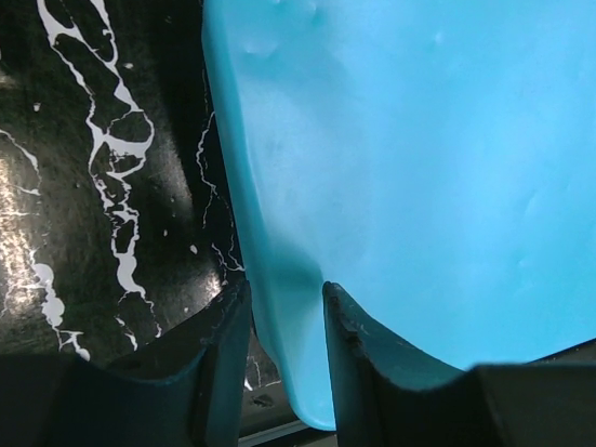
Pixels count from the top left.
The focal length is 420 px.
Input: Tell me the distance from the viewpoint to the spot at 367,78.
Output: 14.4 centimetres
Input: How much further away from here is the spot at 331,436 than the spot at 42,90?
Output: 8.3 centimetres
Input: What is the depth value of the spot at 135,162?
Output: 18.2 centimetres
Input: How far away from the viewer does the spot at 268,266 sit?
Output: 14.7 centimetres
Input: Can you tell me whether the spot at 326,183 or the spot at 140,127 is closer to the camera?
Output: the spot at 326,183
